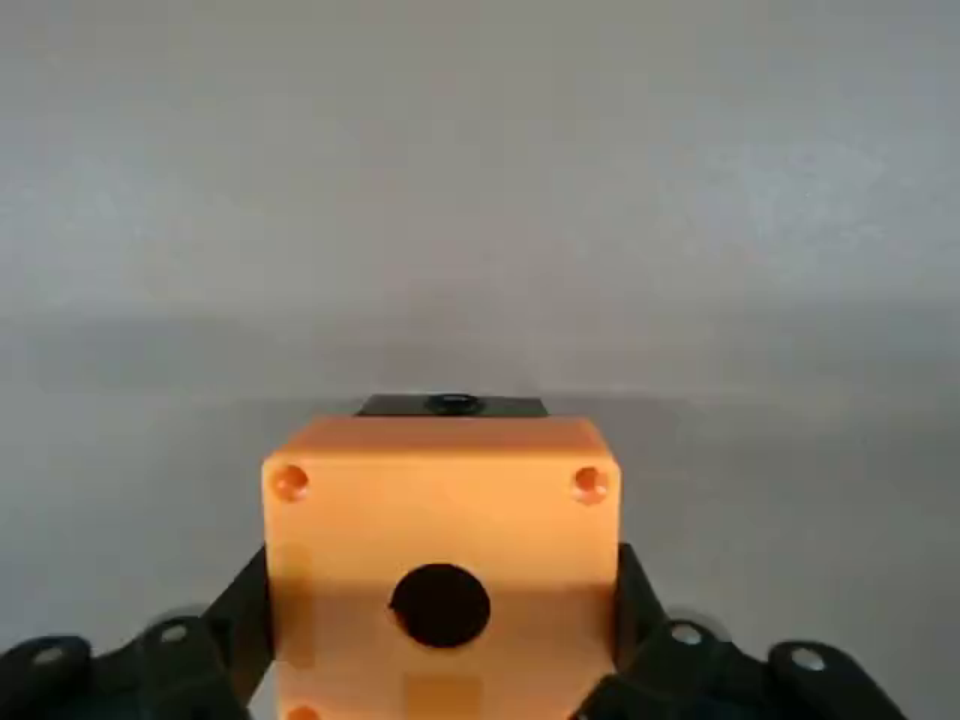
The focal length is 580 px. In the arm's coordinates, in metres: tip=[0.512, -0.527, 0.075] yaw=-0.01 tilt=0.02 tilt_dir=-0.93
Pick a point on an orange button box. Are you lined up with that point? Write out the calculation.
Orange button box: at (441, 510)
Going straight down, the gripper lands at: (451, 556)
Offset right in the picture ≈ 0.000 m
Offset up in the picture ≈ 0.025 m
Picture right, in the arm's axes = (cos(yaw), sin(yaw)) = (cos(-0.01), sin(-0.01)) = (1.000, -0.010)
Picture up, in the arm's axes = (-sin(yaw), cos(yaw)) = (0.010, 1.000)
Move = offset right · picture right + offset up · picture up = 0.000 · (1.000, -0.010) + 0.025 · (0.010, 1.000) = (0.000, 0.025) m
New position = tip + move = (0.512, -0.527) + (0.000, 0.025) = (0.512, -0.502) m
Distance to move = √(0.000² + 0.025²) = 0.025 m
Lined up (within 0.02 m)? 0.025 ≥ 0.02, so no
